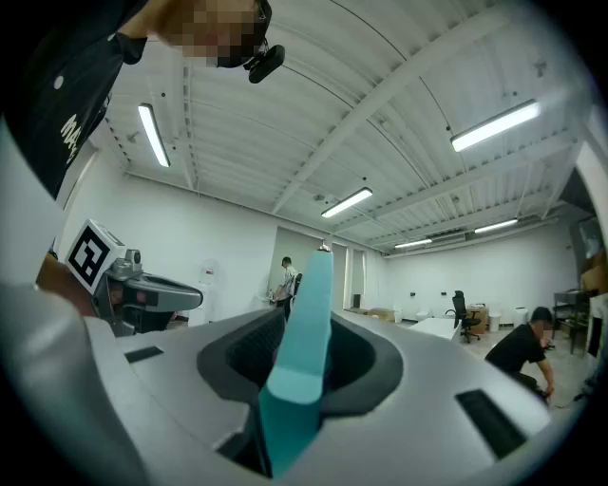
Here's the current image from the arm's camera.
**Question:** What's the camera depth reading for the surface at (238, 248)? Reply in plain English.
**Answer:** From the look of it, the surface at (238, 248) is 9.8 feet from the camera.

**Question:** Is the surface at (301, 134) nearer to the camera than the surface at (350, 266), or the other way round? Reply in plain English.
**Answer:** Weighing the surface at (350, 266) against the surface at (301, 134) for camera distance, the nearer is the surface at (301, 134).

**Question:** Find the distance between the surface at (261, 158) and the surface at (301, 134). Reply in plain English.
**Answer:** Between the surface at (261, 158) and the surface at (301, 134), the distance is 2.6 feet.

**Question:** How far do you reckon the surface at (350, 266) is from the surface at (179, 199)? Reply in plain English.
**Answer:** The estimated distance from the surface at (179, 199) to the surface at (350, 266) is 16.6 feet.

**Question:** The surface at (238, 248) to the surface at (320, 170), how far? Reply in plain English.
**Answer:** In the real scene, the surface at (238, 248) and the surface at (320, 170) are separated by 7.6 feet, point to point.

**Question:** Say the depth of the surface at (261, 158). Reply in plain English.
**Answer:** The distance between the lens and the surface at (261, 158) is 6.6 feet.

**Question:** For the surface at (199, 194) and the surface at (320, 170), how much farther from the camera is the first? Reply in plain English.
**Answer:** The depth offset of the surface at (199, 194) relative to the surface at (320, 170) is 2.0 feet.

